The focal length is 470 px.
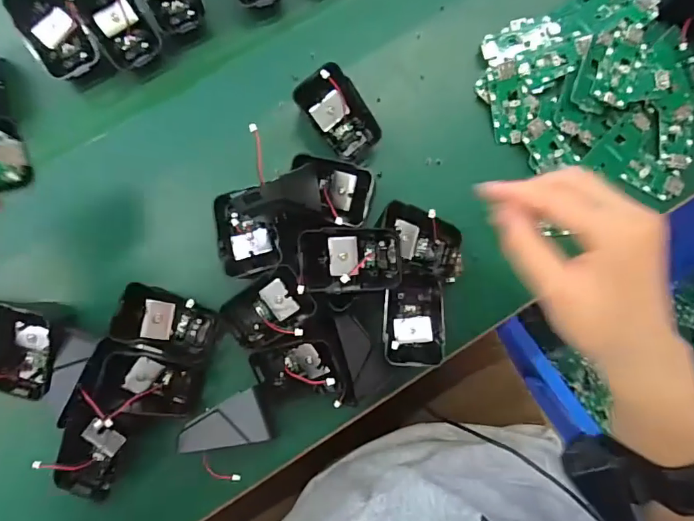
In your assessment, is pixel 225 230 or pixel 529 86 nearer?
pixel 225 230

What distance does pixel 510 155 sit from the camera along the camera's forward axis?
391mm

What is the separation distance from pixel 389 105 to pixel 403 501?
12.23 inches

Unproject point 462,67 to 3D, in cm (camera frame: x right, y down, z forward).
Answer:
(9.8, -16.4, 39.7)

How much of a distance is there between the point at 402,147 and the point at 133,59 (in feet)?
0.760

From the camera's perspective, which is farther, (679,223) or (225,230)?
(679,223)

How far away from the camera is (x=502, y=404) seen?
48.0cm

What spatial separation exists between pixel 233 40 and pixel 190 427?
12.32 inches

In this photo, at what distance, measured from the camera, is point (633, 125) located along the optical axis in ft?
1.280

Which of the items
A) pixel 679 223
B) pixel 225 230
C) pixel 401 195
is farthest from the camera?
pixel 679 223

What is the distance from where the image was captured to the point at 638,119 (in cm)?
39.1

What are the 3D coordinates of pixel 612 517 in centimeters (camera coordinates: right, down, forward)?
(16.9, 16.4, 29.8)

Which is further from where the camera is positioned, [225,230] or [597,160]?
[597,160]

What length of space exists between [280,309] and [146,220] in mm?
146

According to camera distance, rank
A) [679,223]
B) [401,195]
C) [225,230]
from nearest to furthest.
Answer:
[225,230], [401,195], [679,223]

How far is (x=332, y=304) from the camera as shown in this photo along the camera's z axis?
0.333 metres

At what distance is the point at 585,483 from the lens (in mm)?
300

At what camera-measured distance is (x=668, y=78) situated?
38.5cm

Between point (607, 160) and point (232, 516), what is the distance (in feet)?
1.578

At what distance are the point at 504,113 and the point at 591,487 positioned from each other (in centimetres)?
28.3

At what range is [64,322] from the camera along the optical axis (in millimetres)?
343

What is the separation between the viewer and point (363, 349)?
0.337 metres

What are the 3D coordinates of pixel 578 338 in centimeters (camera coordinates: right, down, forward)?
(13.3, 4.5, 26.8)
